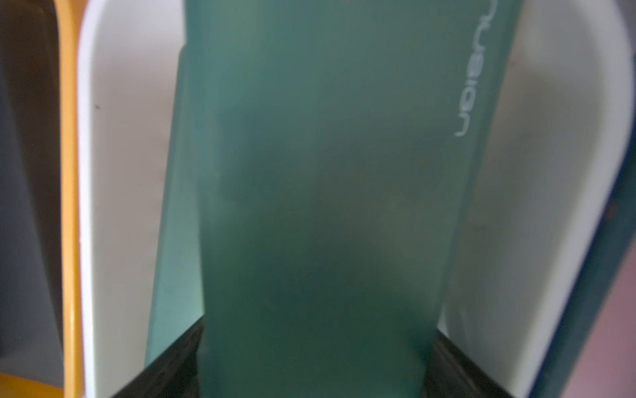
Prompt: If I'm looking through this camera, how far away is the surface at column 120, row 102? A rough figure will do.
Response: roughly 90 millimetres

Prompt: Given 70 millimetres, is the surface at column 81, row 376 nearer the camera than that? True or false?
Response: false

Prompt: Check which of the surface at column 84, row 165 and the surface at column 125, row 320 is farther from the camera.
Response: the surface at column 125, row 320

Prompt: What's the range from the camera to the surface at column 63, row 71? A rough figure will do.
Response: roughly 79 millimetres

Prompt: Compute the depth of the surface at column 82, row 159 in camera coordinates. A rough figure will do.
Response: roughly 84 millimetres

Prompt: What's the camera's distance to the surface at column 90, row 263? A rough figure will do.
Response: roughly 94 millimetres

